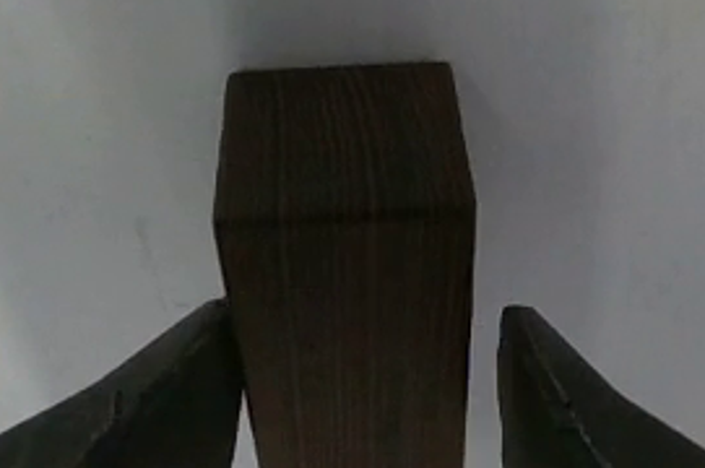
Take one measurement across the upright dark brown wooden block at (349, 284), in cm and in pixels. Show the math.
Actual size ≈ 2.9 cm
Edge pixels: (228, 291), (472, 278)
Size in the image = √((472 − 228)² + (291 − 278)²) = 244 px
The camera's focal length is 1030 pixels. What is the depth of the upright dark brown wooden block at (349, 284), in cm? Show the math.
Depth = focal length × actual size ÷ size in the image = 1030 × 2.9 ÷ 244 = 12.2 cm
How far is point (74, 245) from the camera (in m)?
0.154
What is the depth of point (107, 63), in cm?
13.4
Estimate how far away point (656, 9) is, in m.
0.135
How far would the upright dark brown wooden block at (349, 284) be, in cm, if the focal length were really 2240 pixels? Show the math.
Depth = focal length × actual size ÷ size in the image = 2240 × 2.9 ÷ 244 = 26.6 cm
